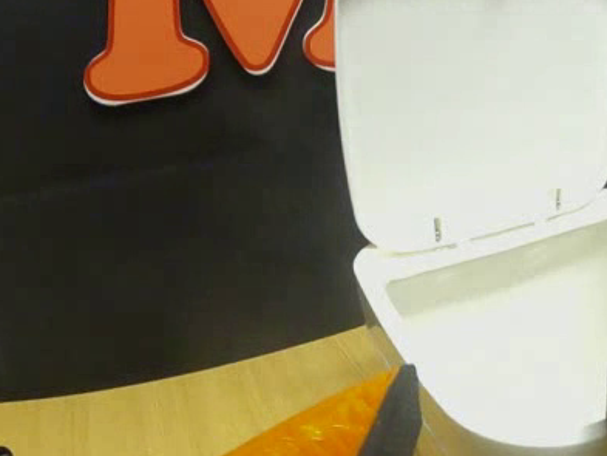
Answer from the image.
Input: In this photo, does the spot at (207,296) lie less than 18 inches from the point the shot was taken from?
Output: no
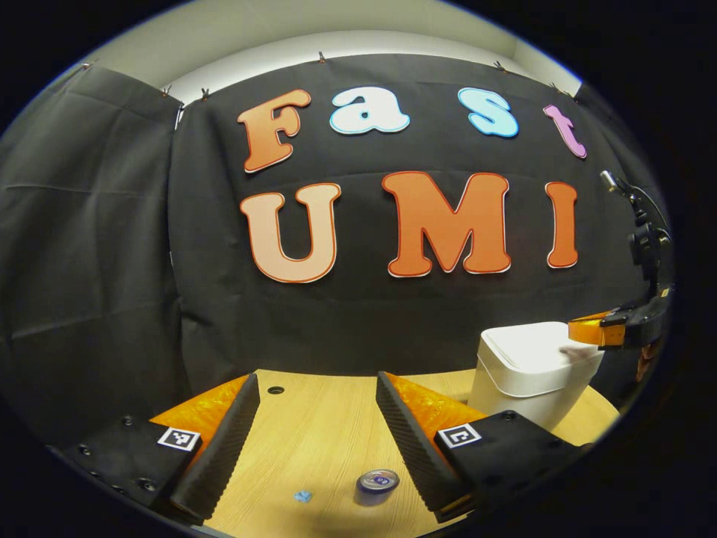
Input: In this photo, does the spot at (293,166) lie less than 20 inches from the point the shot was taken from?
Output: no
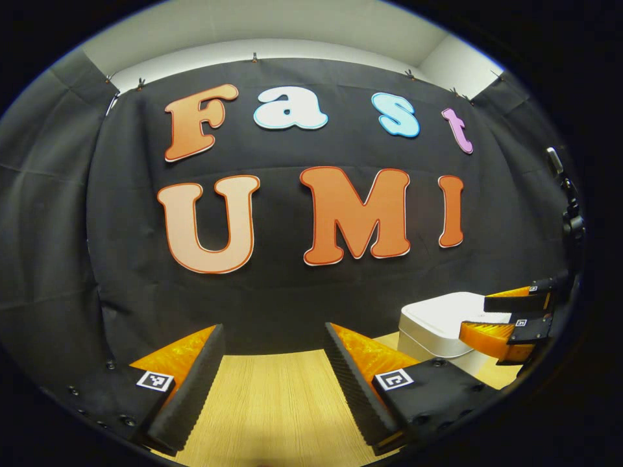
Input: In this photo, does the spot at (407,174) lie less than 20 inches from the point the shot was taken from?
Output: no
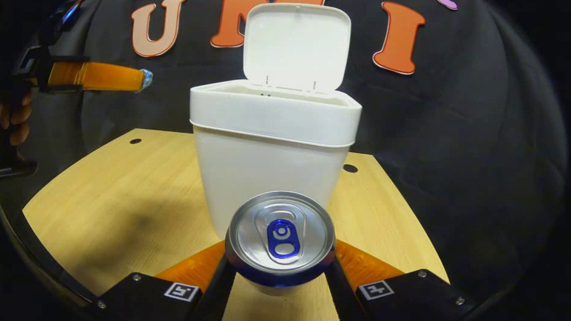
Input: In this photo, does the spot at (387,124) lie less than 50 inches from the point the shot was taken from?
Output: yes
